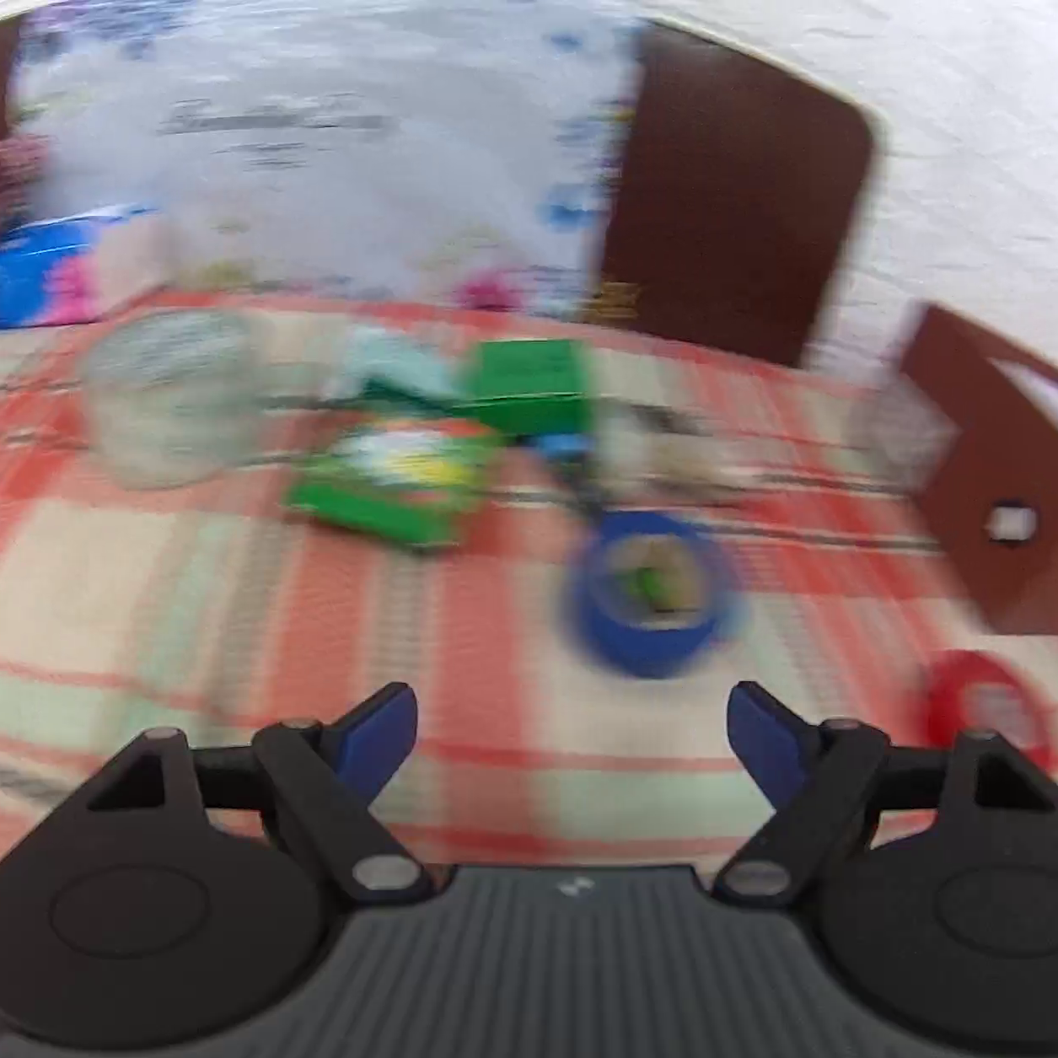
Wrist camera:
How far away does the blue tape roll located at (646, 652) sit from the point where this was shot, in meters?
0.190 m
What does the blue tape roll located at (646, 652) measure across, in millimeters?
51 mm
